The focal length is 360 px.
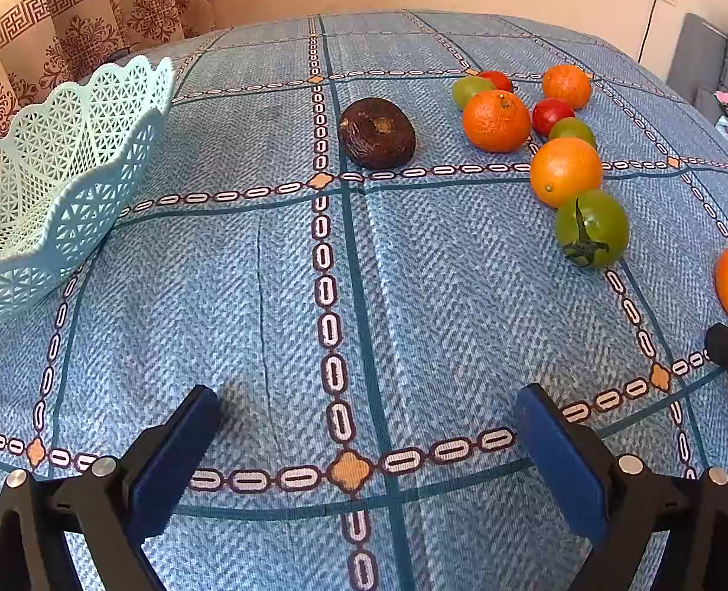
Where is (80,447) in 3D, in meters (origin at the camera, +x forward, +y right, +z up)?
(0.095, -0.104, -0.057)

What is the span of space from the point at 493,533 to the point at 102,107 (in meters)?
0.312

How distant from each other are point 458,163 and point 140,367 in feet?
0.573

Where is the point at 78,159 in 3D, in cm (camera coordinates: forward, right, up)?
(18.5, -20.2, 9.5)

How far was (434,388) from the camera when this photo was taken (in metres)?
0.113

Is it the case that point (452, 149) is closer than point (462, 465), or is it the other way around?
point (462, 465)

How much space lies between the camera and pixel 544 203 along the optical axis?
0.153 m

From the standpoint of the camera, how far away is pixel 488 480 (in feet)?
0.312

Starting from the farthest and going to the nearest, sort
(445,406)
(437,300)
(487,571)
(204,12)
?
(204,12) → (437,300) → (445,406) → (487,571)

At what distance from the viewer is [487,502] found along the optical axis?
0.091 metres

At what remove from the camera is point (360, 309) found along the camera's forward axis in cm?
13.0

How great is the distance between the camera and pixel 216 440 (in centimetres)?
10.4

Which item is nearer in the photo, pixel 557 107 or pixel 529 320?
pixel 529 320

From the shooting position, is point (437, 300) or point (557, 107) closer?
point (437, 300)

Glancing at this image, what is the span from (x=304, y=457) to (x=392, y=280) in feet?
0.234

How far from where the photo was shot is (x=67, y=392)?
0.105 m

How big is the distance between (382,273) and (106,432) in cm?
12.2

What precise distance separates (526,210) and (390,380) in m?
0.105

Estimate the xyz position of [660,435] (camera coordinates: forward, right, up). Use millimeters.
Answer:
(94, 109, -53)

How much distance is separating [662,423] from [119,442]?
0.647ft

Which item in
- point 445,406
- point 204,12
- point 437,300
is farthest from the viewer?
point 204,12

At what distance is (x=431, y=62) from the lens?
0.254 meters

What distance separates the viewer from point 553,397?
4.31 inches
